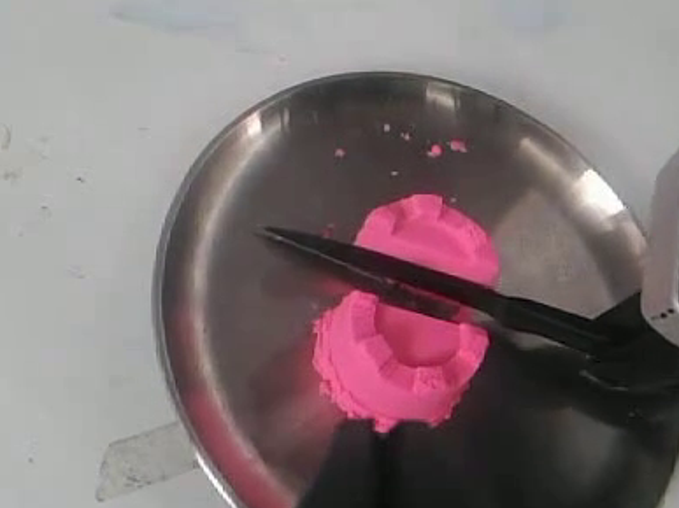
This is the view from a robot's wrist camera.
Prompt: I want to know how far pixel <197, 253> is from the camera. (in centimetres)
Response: Roughly 37.8 cm from the viewpoint.

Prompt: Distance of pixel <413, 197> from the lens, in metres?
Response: 0.402 m.

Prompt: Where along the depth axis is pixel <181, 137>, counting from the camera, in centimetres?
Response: Maybe 41.1 cm.

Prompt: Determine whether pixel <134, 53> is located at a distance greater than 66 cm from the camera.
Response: No.

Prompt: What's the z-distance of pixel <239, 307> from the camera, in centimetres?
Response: Looks like 37.8 cm.

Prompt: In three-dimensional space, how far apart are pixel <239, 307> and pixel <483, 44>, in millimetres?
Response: That's roughly 227 mm.

